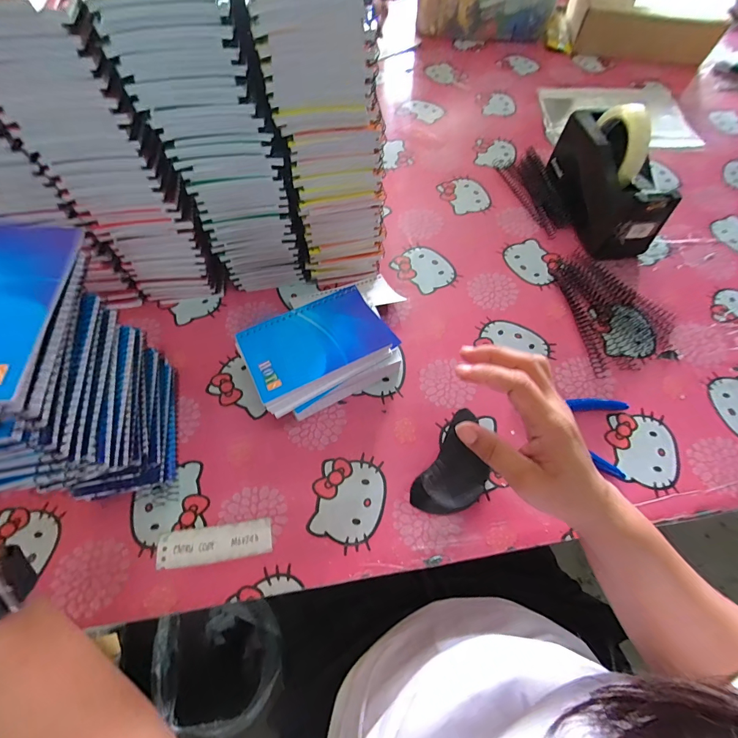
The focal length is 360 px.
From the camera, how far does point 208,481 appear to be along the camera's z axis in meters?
0.37

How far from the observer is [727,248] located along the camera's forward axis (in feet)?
1.68

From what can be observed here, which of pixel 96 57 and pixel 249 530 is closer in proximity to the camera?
pixel 96 57

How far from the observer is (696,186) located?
58.7 cm

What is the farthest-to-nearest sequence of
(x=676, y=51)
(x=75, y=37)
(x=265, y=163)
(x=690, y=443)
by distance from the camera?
(x=676, y=51), (x=690, y=443), (x=265, y=163), (x=75, y=37)

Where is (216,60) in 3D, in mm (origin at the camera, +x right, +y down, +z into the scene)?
(-111, -225, 260)

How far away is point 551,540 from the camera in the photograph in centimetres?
33.9

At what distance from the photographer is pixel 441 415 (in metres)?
0.40

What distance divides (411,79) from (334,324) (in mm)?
673

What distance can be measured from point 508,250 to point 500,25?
62.4cm

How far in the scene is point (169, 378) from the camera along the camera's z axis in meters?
0.40

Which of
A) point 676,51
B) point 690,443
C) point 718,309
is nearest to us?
point 690,443

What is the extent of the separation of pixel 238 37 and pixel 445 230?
1.129 feet

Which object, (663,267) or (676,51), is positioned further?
(676,51)

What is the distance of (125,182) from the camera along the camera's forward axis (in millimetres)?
328

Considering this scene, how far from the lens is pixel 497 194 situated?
55.8cm

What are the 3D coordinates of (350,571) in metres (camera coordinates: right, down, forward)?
(-0.017, 0.190, 0.334)

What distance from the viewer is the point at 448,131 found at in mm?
636

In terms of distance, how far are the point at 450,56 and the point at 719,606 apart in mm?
992

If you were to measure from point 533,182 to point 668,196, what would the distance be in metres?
0.19

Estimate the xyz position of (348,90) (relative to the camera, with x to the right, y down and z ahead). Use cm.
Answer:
(-1.7, -23.6, 30.2)

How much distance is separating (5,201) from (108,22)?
0.22 meters

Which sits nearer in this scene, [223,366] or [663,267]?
[223,366]
